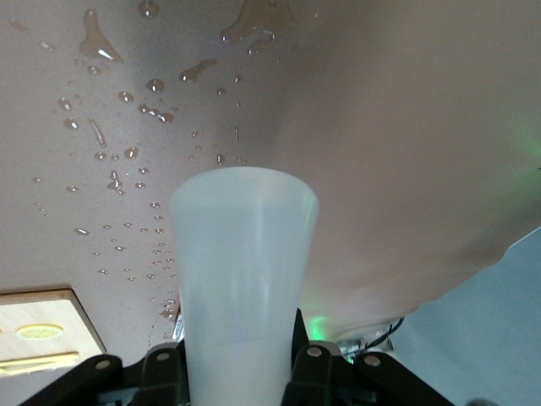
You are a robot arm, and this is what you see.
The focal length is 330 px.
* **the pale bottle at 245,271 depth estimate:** 12 cm.
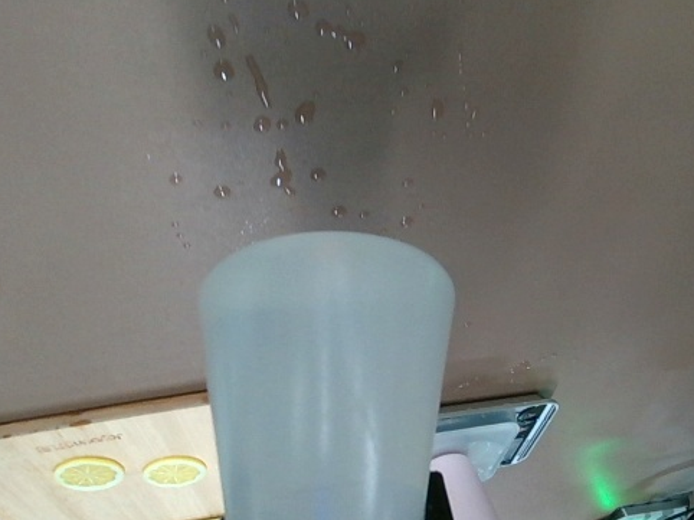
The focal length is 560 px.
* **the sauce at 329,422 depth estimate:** 11 cm.
